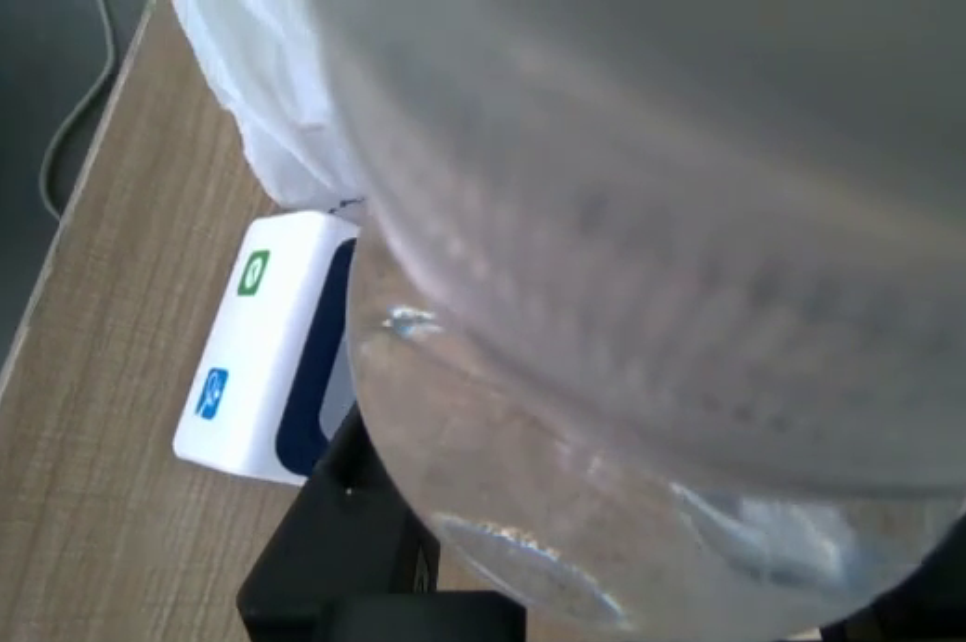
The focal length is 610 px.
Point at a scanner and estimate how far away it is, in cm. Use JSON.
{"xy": [262, 362], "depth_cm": 23.5}
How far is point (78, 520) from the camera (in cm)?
22.2
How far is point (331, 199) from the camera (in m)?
0.273
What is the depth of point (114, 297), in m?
0.233
